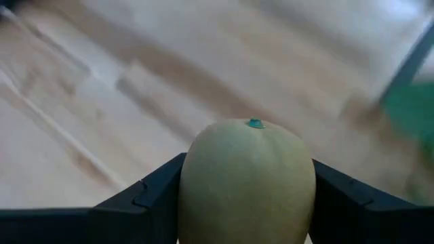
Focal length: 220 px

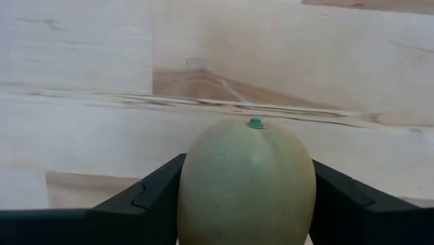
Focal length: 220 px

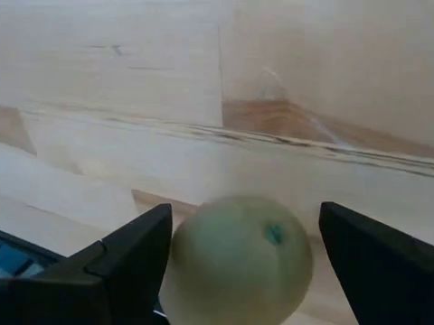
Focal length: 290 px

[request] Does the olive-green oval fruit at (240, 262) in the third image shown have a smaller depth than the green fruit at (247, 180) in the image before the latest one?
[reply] No
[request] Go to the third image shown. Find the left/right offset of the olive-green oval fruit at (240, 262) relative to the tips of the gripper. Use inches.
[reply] Left by 0.2 inches
